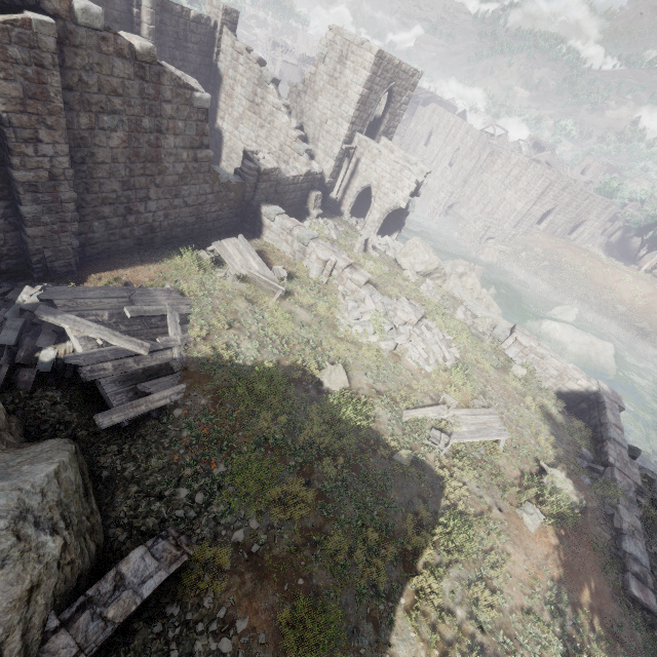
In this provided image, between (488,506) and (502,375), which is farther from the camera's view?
(502,375)

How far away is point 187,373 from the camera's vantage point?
9.65 m

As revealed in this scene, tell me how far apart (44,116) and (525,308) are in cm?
3527

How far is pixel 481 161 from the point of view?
147 ft

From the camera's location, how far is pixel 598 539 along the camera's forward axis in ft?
32.8

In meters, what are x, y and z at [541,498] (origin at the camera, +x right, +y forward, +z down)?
(6.48, 10.00, 5.17)

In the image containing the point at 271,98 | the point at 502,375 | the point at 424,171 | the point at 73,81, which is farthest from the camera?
the point at 424,171

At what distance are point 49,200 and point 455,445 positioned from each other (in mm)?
14160

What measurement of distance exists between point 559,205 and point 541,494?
43468mm

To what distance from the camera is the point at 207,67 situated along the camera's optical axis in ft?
66.7

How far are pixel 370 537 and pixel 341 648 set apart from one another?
2.03m

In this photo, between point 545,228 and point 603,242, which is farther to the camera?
point 603,242

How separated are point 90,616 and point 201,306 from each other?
28.7ft

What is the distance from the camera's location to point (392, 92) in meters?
22.8

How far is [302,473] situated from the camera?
8508mm

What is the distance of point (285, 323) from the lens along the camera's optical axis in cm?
1261

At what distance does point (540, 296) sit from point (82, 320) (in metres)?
38.8

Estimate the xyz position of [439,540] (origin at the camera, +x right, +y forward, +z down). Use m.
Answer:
(2.84, 8.37, 5.40)

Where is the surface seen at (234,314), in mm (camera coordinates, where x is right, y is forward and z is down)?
(-3505, 12258, -517)

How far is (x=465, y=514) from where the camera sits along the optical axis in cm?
912

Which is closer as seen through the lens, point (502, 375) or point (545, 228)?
point (502, 375)

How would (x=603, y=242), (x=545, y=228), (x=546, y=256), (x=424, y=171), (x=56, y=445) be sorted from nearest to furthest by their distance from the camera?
(x=56, y=445) → (x=424, y=171) → (x=546, y=256) → (x=545, y=228) → (x=603, y=242)

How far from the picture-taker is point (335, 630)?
5.98 metres
